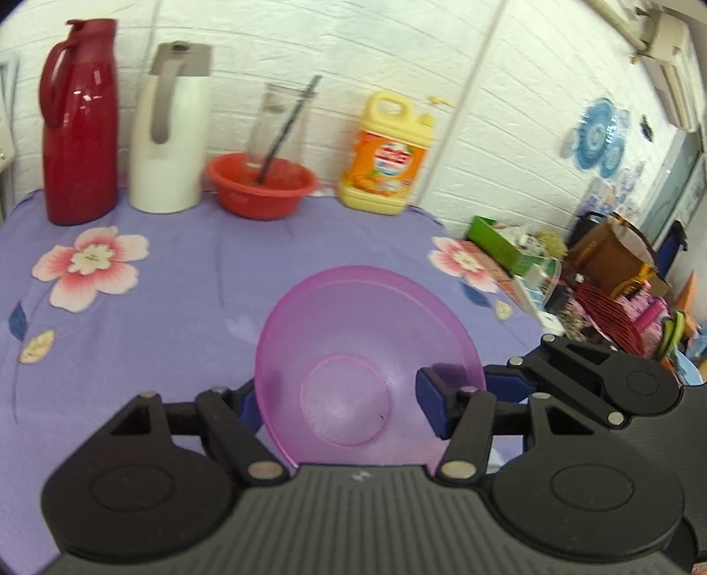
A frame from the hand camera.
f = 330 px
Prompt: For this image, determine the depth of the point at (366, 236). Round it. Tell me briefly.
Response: Roughly 0.55 metres.

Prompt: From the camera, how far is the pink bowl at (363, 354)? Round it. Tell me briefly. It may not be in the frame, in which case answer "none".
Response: I'd say 0.15 metres.

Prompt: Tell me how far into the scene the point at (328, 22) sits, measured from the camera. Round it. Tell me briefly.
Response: About 0.44 metres from the camera.

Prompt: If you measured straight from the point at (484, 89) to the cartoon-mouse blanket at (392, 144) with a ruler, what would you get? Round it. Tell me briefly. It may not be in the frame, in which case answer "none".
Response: none

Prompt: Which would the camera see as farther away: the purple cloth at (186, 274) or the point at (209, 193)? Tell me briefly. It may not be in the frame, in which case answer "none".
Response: The point at (209, 193), by depth.

